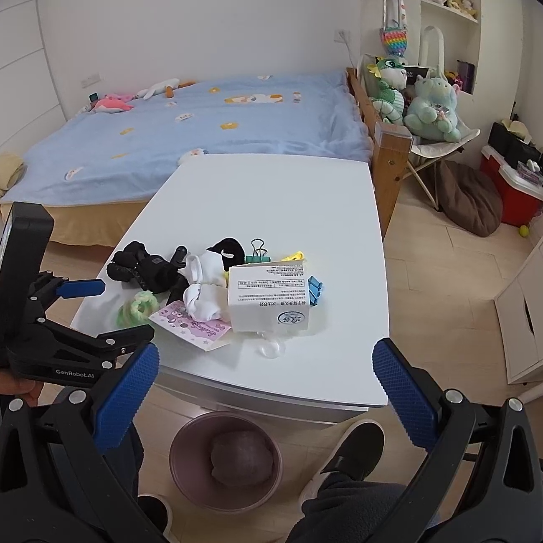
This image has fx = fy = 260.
Side to side, the width of the box at 269,298 is about 6.4 cm.
The distance separating the blue blanket at 102,157 and the box at 269,298 is roughly 87.3 cm.
The box at 269,298 appears at a camera distance of 20.0 cm.
The camera sees the blue blanket at a depth of 70.8 cm.
